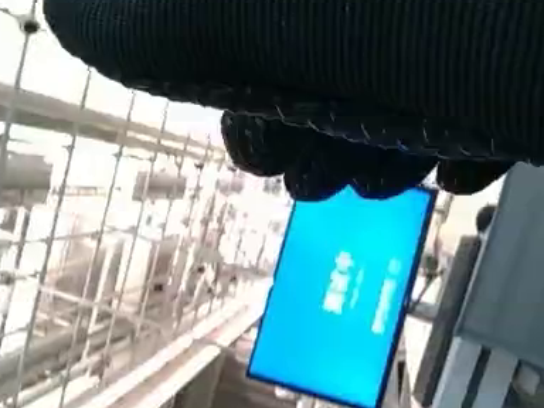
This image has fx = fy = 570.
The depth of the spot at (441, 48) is 6 centimeters.
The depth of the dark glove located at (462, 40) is 6 centimeters.
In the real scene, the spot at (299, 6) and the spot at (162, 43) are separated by 2 centimeters, point to point.
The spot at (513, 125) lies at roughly 6 centimeters from the camera.
